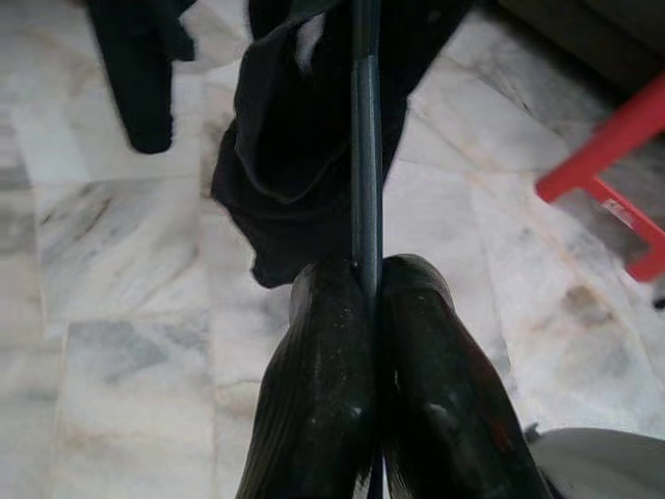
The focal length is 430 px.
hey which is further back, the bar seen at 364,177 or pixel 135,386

Pixel 135,386

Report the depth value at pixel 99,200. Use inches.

About 34.9 inches

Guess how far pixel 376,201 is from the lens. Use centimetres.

About 9.0 centimetres

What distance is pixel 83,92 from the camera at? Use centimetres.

About 98.3 centimetres

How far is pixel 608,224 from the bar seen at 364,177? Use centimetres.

About 115.0 centimetres

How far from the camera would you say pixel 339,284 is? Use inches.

About 3.0 inches

